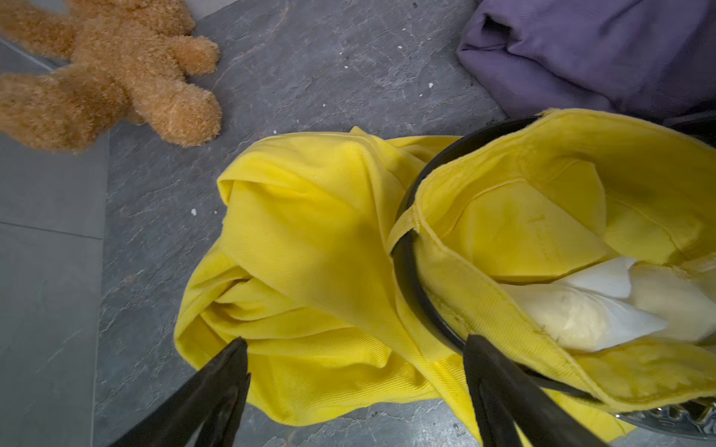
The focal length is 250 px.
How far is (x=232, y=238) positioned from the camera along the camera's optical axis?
0.622ft

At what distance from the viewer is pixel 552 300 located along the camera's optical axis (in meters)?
0.146

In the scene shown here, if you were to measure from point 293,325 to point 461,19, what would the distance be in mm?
374

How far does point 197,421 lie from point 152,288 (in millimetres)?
331

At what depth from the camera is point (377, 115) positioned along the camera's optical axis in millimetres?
302

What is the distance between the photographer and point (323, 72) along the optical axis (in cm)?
33.7

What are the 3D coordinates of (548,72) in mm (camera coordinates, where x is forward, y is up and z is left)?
(254, 134, -194)

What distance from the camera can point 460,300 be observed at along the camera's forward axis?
0.459 feet

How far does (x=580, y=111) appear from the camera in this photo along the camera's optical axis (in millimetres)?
163

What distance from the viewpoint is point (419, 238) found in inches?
5.82

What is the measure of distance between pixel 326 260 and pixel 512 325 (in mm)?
122

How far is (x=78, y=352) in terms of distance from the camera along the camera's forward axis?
1.121 feet

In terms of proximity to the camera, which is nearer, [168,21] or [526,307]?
[526,307]

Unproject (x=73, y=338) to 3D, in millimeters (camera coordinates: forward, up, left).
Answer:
(343, -161, 389)

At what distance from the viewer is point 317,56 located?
347 millimetres

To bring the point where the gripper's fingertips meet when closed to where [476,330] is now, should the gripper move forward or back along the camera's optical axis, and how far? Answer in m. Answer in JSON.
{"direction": "forward", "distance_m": 0.044}

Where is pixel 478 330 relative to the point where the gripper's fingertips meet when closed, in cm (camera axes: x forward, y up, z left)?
(4.3, -1.0, -6.6)

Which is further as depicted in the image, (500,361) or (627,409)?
(627,409)

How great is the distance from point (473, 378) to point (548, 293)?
0.096 metres

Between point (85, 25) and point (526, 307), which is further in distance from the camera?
point (85, 25)

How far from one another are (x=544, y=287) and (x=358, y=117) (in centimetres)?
24.5

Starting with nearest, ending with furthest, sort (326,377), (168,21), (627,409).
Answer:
(627,409) → (326,377) → (168,21)

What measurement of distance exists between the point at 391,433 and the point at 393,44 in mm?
397

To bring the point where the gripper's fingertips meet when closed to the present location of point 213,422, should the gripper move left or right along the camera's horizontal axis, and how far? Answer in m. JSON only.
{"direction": "left", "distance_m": 0.044}

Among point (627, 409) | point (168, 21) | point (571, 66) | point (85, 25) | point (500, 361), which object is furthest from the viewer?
point (168, 21)

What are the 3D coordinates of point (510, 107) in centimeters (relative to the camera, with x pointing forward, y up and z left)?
(26.1, 10.3, -16.0)

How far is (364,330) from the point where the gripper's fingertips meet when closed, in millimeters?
89
